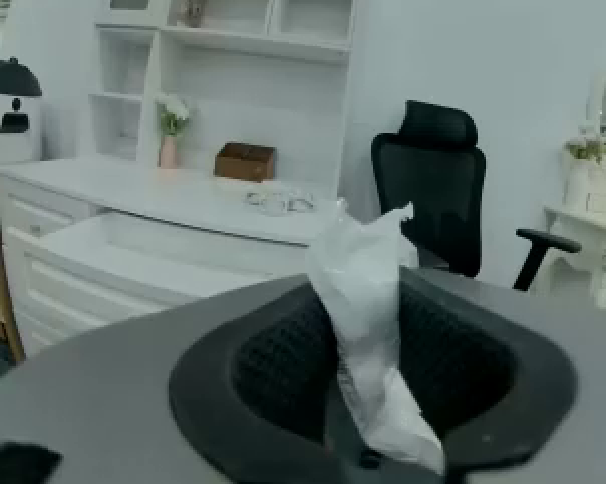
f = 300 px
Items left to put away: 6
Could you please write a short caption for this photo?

A gripper holds a crumpled white item near a white desk and a black chair.

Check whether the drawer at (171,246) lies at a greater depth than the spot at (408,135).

No.

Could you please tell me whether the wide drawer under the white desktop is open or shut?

It's open

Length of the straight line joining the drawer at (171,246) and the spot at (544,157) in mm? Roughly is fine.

1505

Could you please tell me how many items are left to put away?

6 items

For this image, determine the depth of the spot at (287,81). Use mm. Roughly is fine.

1074

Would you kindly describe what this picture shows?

A crumpled white item is held in a dark gripper in front of a white desk with shelves, a vase of flowers, a brown box and glasses, with a black office chair to the right.

